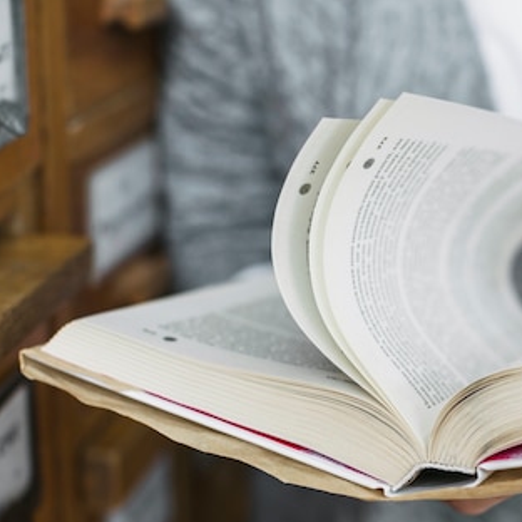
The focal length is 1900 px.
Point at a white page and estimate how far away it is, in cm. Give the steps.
Pixel: (440, 246)
Edge pixels: (397, 407), (481, 112)
Apparent size = sqrt((481 - 397)**2 + (407 - 112)**2) = 307 px
Physical size ~ 13.1 cm
Distance = focal length * physical size / apparent size = 1900 * 13.1 / 307 = 81.1 cm
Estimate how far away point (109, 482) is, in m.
1.004
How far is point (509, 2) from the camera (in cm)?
99.6
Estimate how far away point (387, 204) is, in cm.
78.7
